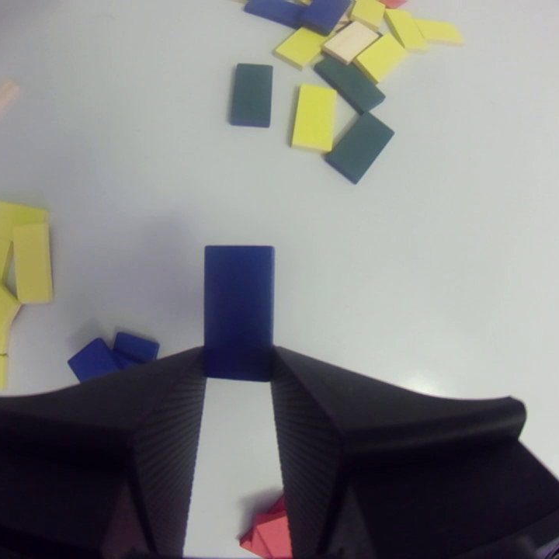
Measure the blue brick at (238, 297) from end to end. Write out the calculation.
Physical size ≈ 4.7 cm
Opposite edges: (238, 379), (239, 245)
Size in pixels = √((239 − 238)² + (379 − 245)²) = 134 px
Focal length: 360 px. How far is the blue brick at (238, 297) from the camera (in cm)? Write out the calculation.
Distance = focal length × physical size ÷ size in pixels = 360 × 4.7 ÷ 134 = 12.6 cm
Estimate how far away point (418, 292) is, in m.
0.169
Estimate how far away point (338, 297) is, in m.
0.169
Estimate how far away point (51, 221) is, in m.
0.175
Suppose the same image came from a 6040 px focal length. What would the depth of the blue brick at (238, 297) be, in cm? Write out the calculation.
Distance = focal length × physical size ÷ size in pixels = 6040 × 4.7 ÷ 134 = 211.9 cm
